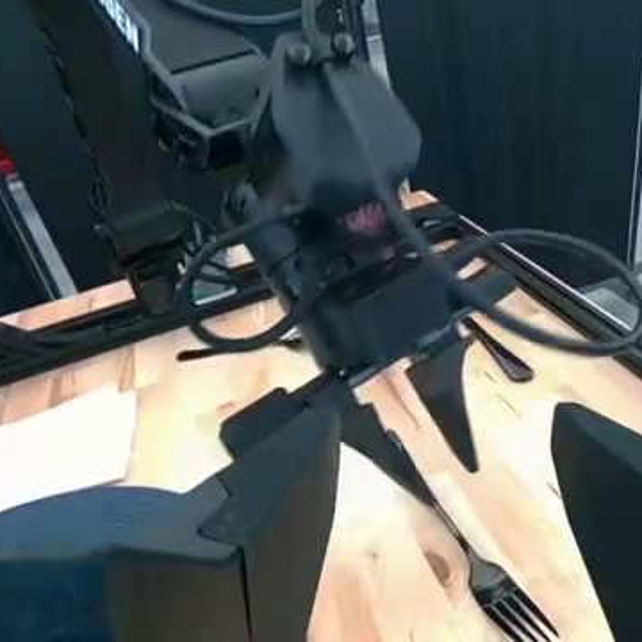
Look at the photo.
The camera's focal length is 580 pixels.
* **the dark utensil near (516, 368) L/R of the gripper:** right
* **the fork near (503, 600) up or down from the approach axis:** down
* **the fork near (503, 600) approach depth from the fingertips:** 6.4 inches
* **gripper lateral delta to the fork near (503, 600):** right by 2.2 inches
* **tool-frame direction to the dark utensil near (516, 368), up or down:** down
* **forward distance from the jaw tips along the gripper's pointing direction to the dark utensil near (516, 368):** 14.4 inches
